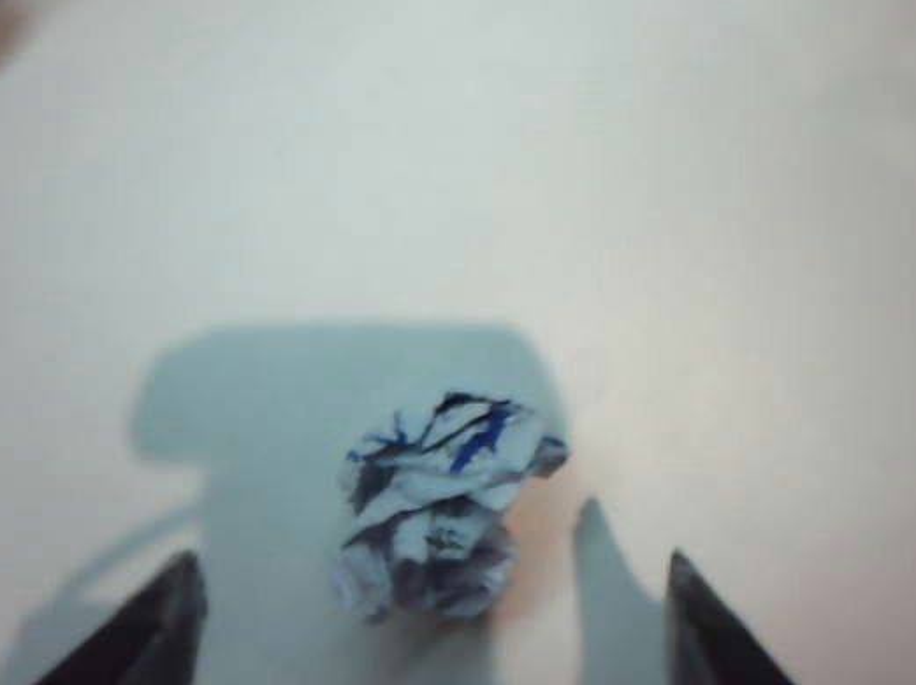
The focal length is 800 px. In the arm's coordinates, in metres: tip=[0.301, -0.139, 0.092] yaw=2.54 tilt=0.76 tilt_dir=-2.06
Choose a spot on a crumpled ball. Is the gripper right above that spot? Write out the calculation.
Crumpled ball: pixel (442, 506)
Going straight down, the gripper lands at: (472, 553)
Gap right in the image ≈ -0.005 m
Gap up in the image ≈ 0.007 m
Image right, in the arm's axes = (cos(yaw), sin(yaw)) = (cos(2.54), sin(2.54)) = (-0.824, 0.566)
Image up, in the arm's axes = (-sin(yaw), cos(yaw)) = (-0.566, -0.824)
Move = gap right × image right + gap up × image up = -0.005 × (-0.824, 0.566) + 0.007 × (-0.566, -0.824) = (0.000, -0.009) m
Target = tip + move = (0.301, -0.139) + (0.000, -0.009) = (0.301, -0.148) m
Length of the move = √(0.000² + (-0.009)²) = 0.009 m
Lined up (within 0.02 m)? 0.009 < 0.02, so yes
